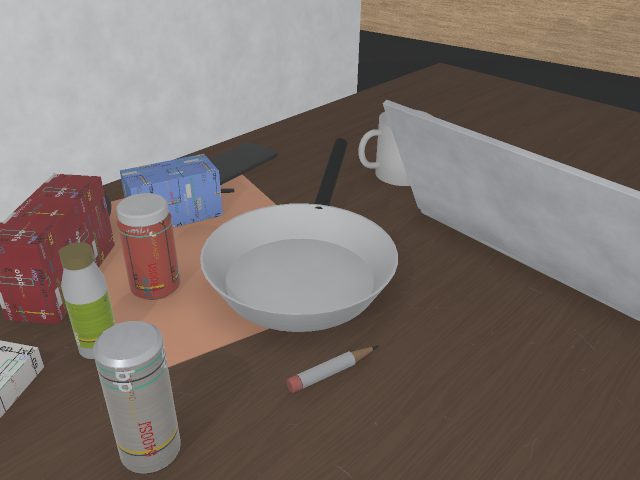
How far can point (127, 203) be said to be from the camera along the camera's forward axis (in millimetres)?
680

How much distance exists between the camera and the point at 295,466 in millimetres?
531

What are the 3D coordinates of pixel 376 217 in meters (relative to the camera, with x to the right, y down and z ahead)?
(0.084, -0.034, 0.897)

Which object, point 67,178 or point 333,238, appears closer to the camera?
point 67,178

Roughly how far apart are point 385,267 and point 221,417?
27.6 cm

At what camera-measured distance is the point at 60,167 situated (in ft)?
3.981

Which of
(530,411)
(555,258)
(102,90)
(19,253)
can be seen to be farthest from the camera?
(102,90)

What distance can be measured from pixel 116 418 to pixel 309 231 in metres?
0.410

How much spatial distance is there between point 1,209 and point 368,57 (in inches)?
118.28

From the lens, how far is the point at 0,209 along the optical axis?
1156mm

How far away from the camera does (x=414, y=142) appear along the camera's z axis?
0.768 meters

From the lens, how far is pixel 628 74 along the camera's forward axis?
3.555 m

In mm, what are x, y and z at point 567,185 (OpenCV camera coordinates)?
(252, -55, 611)

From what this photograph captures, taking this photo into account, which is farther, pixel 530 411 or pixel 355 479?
pixel 530 411

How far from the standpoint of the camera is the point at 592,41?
3.582 metres

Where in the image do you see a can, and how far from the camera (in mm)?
(138, 395), 469 mm

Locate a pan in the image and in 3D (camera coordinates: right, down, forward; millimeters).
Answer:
(300, 261), at (-26, 28, 788)

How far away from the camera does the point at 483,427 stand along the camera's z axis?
1.871 feet

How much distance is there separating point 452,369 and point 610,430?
15.6 centimetres
